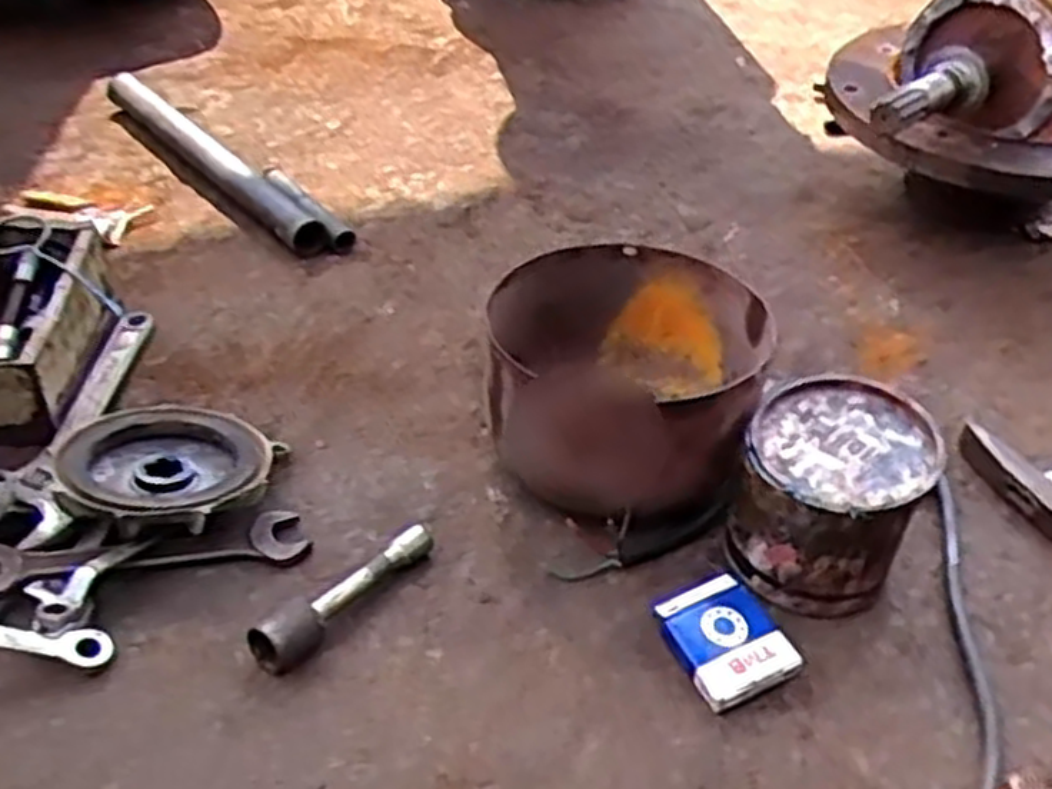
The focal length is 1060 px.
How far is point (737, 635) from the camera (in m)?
0.676
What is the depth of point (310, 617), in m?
0.683
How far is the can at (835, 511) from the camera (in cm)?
73.3
